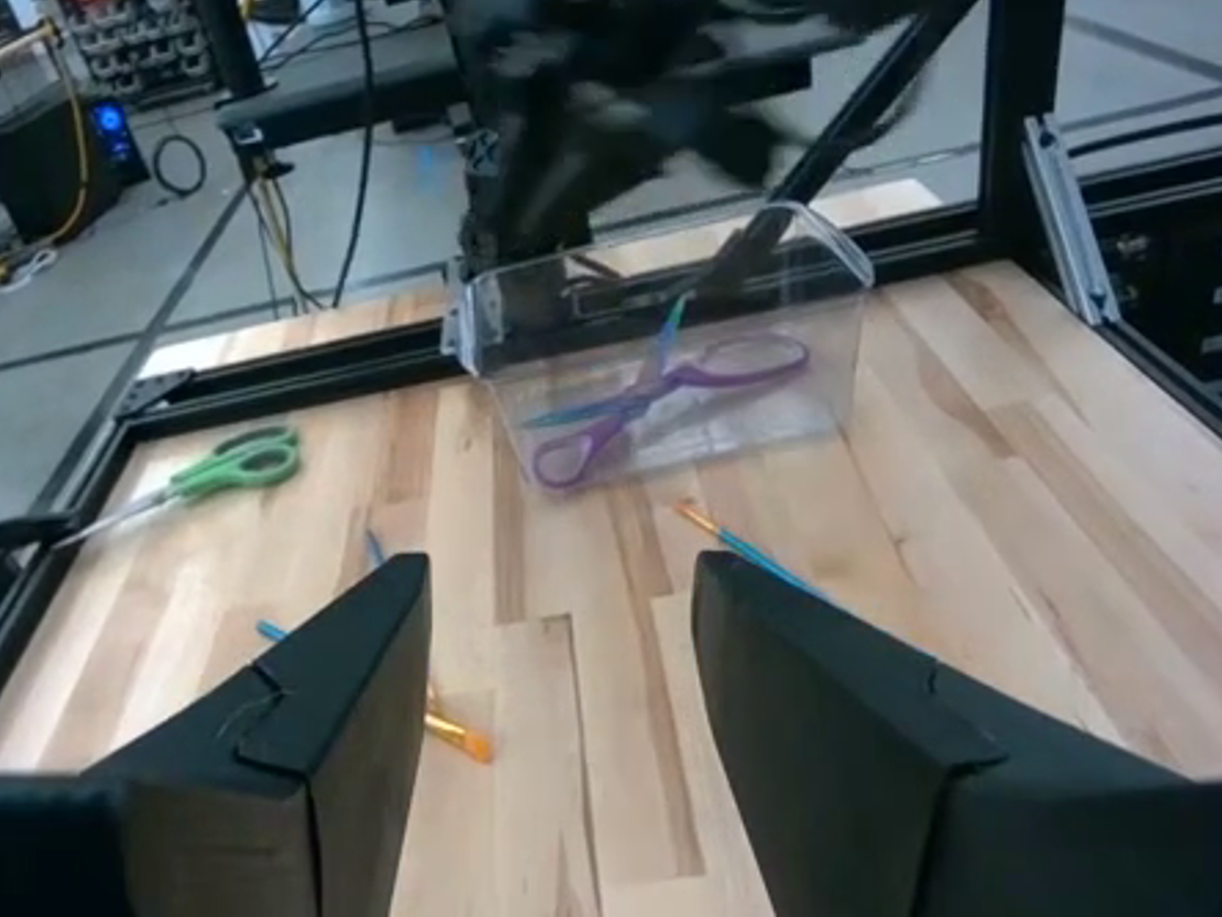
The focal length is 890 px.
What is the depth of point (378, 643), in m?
0.079
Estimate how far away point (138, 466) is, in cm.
74.4
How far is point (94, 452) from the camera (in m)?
0.750
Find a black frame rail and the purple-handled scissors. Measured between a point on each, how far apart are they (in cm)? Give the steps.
Black frame rail: at (956, 238), depth ≈ 68.8 cm
Purple-handled scissors: at (747, 362), depth ≈ 53.7 cm
Difference in the image plane ≈ 23.5 cm
Depth difference = 68.8 - 53.7 = 15.1 cm
Straight-line distance = √(difference in the image plane² + depth difference²) = √(23.5² + 15.1²) = 27.9 cm
